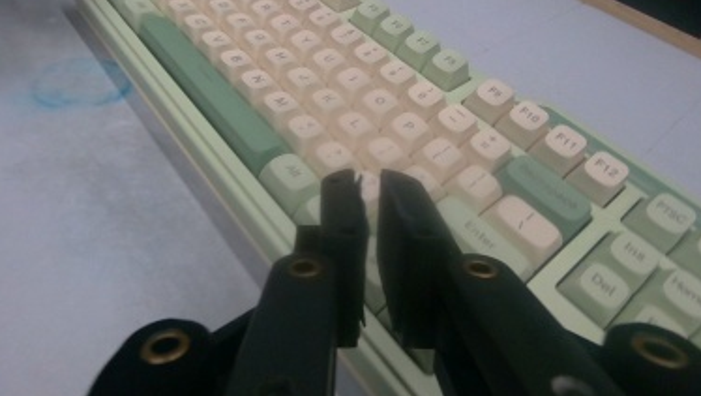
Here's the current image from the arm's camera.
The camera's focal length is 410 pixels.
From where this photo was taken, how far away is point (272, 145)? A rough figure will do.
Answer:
16 centimetres
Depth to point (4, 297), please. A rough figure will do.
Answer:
13 centimetres
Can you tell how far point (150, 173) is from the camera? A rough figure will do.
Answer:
18 centimetres
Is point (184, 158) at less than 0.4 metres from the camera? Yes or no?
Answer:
yes
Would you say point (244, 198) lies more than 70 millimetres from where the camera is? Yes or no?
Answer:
yes
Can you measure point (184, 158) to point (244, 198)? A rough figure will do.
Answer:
5 centimetres
